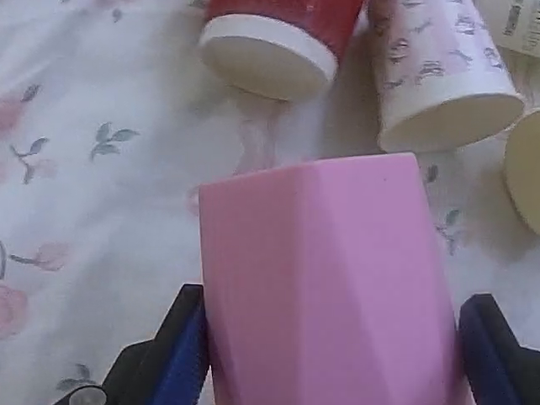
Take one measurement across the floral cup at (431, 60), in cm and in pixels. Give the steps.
Actual span ≈ 5.7 cm
Endpoints: (373, 65), (501, 55)
Apparent span = √((501 - 373)² + (65 - 55)²) = 128 px
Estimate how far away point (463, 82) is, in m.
0.20
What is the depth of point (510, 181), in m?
0.27
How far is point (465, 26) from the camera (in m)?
0.22
